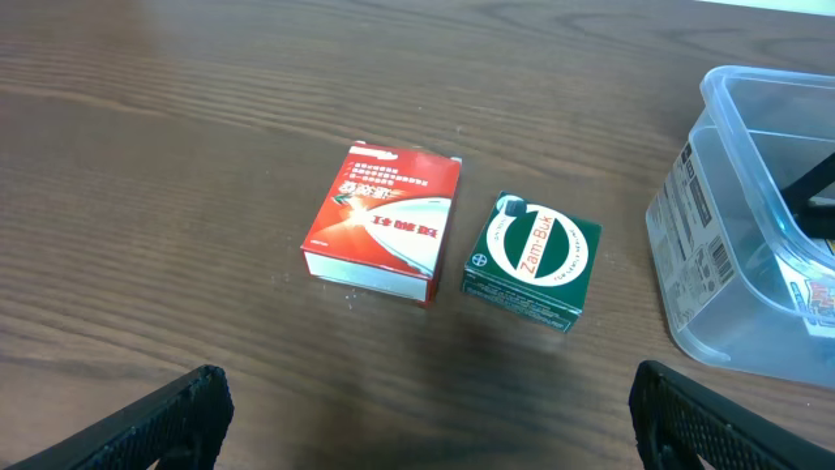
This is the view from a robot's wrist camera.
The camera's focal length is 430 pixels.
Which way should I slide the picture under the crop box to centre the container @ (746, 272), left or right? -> left
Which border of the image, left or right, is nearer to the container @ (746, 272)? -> right
